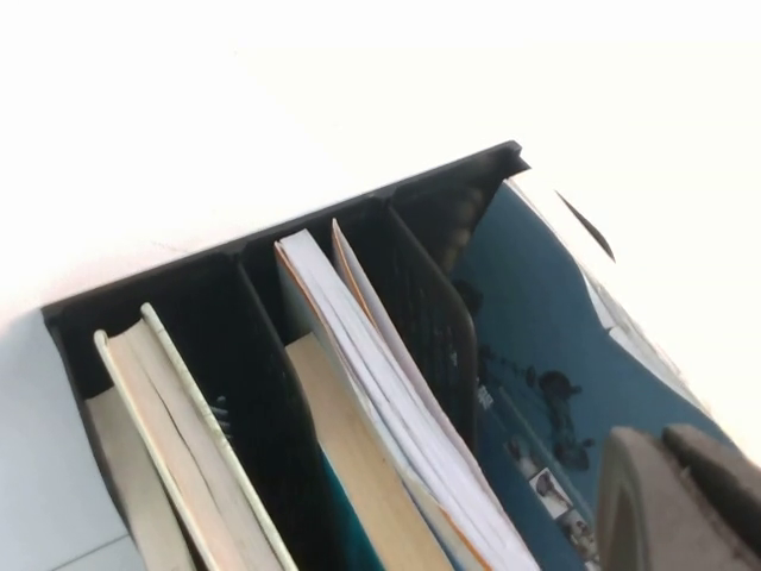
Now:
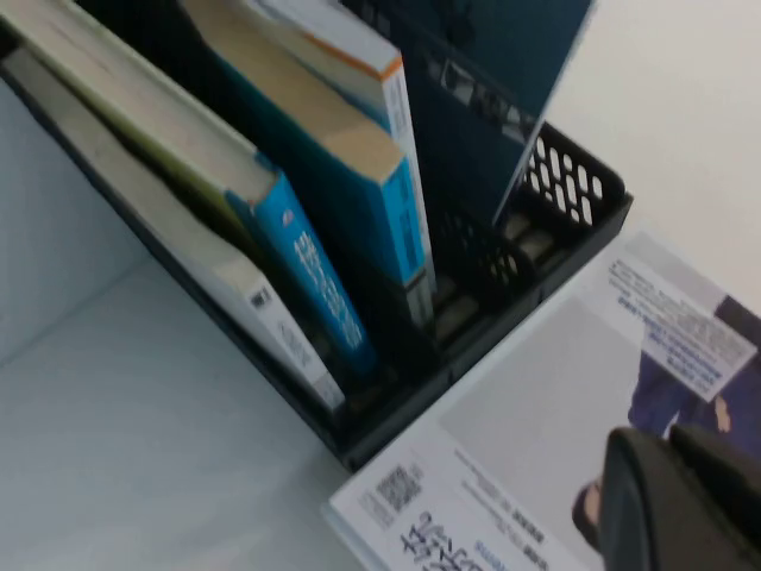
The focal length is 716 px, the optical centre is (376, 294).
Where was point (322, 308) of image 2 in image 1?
out of view
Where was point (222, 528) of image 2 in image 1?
out of view
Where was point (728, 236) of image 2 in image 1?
out of view
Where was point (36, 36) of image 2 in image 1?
[146, 417]
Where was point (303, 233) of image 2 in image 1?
out of view
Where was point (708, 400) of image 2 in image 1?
out of view
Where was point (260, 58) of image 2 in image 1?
[373, 482]
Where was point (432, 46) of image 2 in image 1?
[532, 447]
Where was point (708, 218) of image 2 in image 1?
out of view
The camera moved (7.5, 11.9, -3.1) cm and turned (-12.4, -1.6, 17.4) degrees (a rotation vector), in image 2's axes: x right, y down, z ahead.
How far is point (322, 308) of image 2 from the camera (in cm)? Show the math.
In image 1: out of view, so can't triangulate
Depth by eye ~ 37.1 cm
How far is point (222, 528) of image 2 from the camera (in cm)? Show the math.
In image 1: out of view, so can't triangulate
Depth by eye ~ 50.4 cm
